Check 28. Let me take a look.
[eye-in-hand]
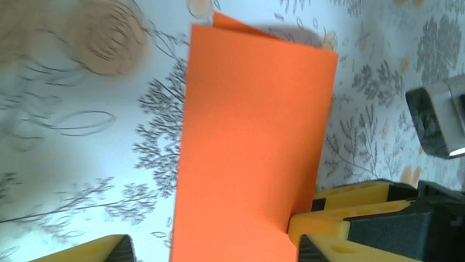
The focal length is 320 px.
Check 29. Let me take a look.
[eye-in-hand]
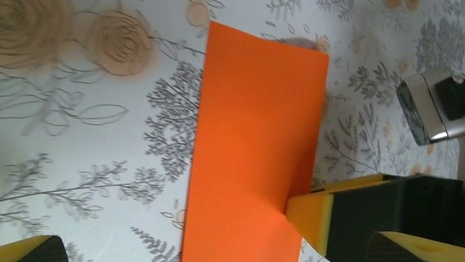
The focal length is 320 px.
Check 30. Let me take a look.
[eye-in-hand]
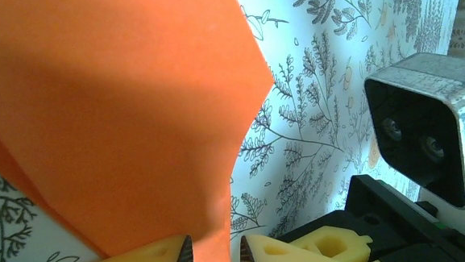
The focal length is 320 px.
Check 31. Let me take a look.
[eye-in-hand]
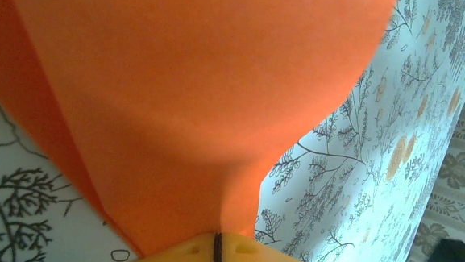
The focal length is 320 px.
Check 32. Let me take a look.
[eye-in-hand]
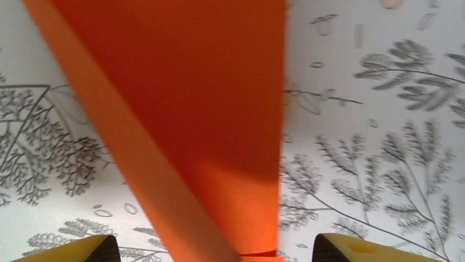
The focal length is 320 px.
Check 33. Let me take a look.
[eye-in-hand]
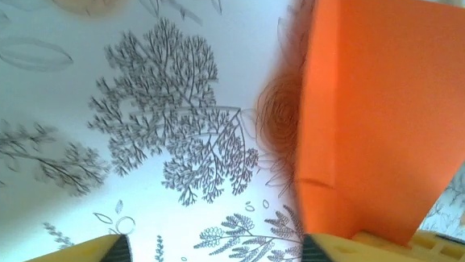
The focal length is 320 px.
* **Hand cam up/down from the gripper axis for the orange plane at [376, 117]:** up
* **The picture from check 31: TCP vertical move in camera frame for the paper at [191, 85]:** up
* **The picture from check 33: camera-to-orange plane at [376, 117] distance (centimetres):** 14.4
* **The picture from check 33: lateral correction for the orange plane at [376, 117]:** right
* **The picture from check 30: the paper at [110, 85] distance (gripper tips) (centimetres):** 5.7
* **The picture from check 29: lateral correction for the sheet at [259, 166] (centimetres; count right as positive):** +2.8
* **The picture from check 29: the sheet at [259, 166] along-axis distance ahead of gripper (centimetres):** 9.5
